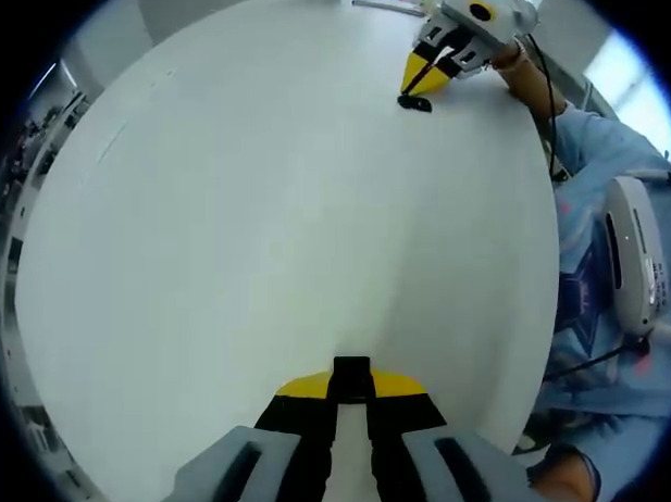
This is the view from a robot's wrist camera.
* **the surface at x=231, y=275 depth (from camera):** 14cm
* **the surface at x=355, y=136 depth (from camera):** 17cm
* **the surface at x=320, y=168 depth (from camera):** 16cm
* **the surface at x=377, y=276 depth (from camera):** 14cm
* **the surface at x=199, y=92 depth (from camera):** 20cm
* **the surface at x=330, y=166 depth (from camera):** 16cm
